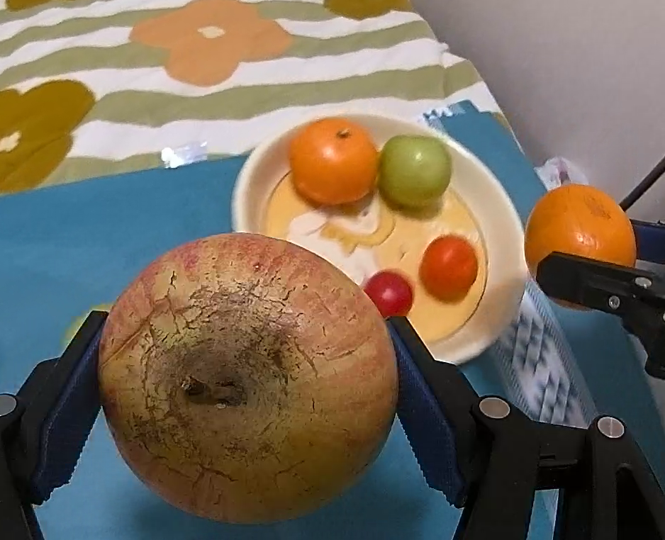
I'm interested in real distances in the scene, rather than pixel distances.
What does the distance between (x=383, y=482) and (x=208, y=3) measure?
85.7 centimetres

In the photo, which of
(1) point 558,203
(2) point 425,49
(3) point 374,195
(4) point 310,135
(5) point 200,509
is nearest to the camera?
(5) point 200,509

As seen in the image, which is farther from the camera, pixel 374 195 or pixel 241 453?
pixel 374 195

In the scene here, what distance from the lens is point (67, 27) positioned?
24.31 inches

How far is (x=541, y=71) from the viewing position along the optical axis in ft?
2.61

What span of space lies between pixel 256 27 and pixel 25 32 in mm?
469

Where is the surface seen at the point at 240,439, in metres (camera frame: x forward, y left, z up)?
(0.087, 0.018, -0.036)

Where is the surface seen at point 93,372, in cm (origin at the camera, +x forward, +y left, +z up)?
(9.0, 5.4, -2.6)

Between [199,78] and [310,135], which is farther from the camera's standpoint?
[199,78]

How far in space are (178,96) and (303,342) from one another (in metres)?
0.62

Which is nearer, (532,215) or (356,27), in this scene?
(532,215)

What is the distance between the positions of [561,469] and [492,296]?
0.22 meters

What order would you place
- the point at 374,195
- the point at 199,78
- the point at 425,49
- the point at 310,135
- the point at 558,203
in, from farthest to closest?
the point at 425,49 → the point at 199,78 → the point at 374,195 → the point at 310,135 → the point at 558,203

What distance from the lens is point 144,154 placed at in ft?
1.72

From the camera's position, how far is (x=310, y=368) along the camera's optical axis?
0.298 ft

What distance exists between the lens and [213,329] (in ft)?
0.29

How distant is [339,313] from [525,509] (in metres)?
0.06

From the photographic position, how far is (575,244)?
0.16 m

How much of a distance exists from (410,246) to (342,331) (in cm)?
21.5

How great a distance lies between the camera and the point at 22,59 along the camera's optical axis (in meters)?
0.56

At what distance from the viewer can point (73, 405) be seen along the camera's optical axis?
77 millimetres

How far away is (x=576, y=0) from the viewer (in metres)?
0.65

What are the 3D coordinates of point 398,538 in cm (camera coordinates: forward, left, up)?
(21.0, -4.4, -15.1)
